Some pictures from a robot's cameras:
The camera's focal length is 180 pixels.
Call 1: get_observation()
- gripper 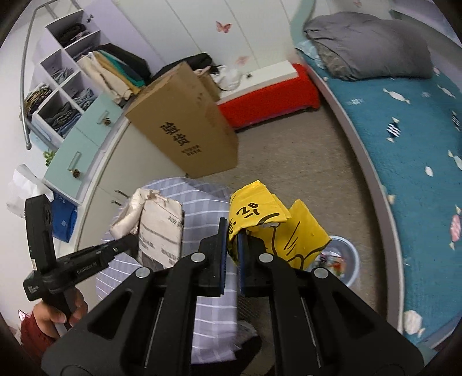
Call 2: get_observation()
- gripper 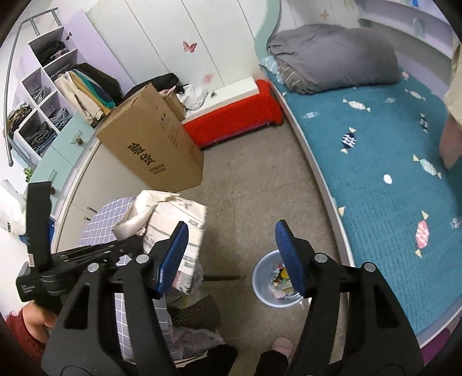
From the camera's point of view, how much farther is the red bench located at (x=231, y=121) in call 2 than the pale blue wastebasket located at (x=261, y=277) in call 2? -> About 69.7 cm
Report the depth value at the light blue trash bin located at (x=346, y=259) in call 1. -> About 60.1 cm
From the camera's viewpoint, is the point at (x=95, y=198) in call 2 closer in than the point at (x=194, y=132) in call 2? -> Yes
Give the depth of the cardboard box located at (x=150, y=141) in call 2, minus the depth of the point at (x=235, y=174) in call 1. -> -29.0 cm
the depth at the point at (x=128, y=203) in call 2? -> About 50.4 cm
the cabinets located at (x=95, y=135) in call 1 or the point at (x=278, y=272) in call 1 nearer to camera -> The point at (x=278, y=272) in call 1
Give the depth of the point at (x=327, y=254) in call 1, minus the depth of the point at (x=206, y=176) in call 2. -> -74.7 cm
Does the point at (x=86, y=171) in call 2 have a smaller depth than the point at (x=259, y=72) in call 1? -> Yes
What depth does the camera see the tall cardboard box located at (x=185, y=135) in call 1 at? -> About 114.8 cm
